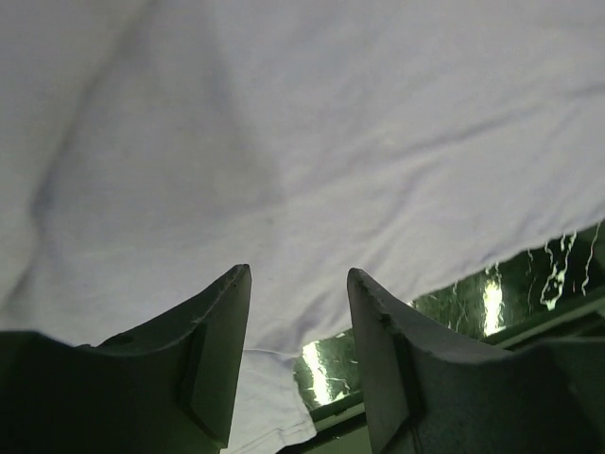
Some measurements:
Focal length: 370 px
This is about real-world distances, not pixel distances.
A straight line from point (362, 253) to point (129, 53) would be 6.4 in long.
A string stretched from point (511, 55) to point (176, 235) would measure 8.4 in.
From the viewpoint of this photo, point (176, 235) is 7.6 in away.
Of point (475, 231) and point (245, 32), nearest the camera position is point (245, 32).
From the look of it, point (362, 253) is 9.2 in from the camera.
